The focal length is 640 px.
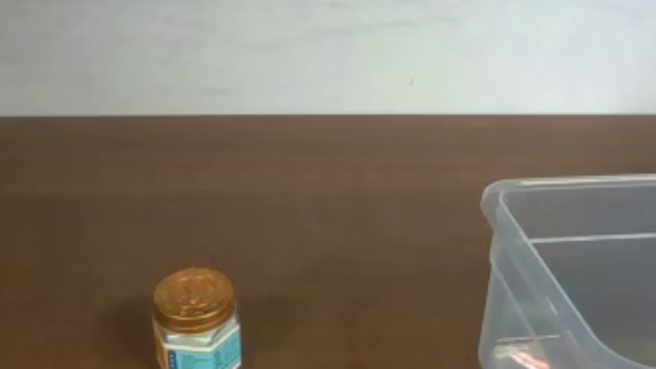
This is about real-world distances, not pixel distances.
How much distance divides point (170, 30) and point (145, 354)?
13.52 inches

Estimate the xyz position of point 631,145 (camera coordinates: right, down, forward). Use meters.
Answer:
(0.274, -0.035, 0.599)

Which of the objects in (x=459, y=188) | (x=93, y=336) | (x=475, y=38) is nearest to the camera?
(x=93, y=336)

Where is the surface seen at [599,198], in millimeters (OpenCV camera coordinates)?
(137, 7, 332)

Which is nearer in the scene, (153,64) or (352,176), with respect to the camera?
(352,176)

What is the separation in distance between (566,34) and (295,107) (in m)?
0.264

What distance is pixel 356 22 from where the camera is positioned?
23.56 inches

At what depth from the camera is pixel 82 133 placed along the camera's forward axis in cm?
58.0

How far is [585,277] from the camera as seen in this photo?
35.2 centimetres

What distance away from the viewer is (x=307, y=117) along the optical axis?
2.068ft

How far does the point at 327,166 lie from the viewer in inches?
21.17

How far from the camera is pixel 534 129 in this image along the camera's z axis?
624 millimetres

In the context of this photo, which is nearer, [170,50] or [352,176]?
[352,176]

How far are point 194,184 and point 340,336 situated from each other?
202 millimetres

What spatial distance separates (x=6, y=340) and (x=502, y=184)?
278mm

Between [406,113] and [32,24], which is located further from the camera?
[406,113]

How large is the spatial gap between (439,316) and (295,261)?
0.327 ft

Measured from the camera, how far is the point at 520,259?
0.925ft

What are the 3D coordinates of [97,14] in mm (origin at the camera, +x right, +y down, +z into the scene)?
(-209, -153, 573)

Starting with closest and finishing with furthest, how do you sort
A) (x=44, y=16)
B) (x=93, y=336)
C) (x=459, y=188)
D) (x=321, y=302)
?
(x=93, y=336) → (x=321, y=302) → (x=459, y=188) → (x=44, y=16)

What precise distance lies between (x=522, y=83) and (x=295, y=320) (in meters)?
0.385

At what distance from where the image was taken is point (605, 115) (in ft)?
2.165

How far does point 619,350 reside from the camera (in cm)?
35.8
